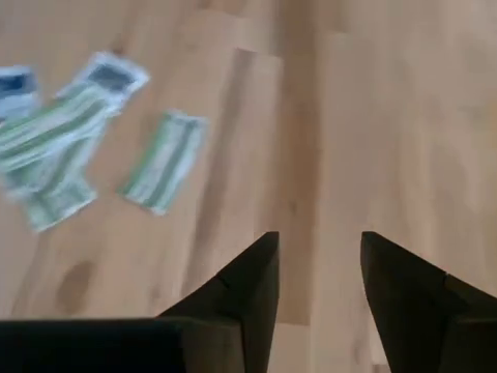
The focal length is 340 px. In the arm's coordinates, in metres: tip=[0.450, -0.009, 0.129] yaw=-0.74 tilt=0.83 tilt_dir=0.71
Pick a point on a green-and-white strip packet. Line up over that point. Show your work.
Green-and-white strip packet: pixel (164, 167)
Spot straight below the gripper: (277, 302)
Gap right in the picture ≈ -0.089 m
Gap up in the picture ≈ 0.093 m
Picture right, in the arm's axes = (cos(yaw), sin(yaw)) = (cos(-0.74), sin(-0.74)) = (0.738, -0.674)
Picture up, in the arm's axes = (-sin(yaw), cos(yaw)) = (0.674, 0.738)
Move = gap right × picture right + gap up × picture up = -0.089 × (0.738, -0.674) + 0.093 × (0.674, 0.738) = (-0.003, 0.129) m
Target = tip + move = (0.450, -0.009) + (-0.003, 0.129) = (0.447, 0.120) m
Length of the move = √((-0.003)² + 0.129²) = 0.129 m
Lined up before moving (within 0.02 m)? 0.129 ≥ 0.02, so no
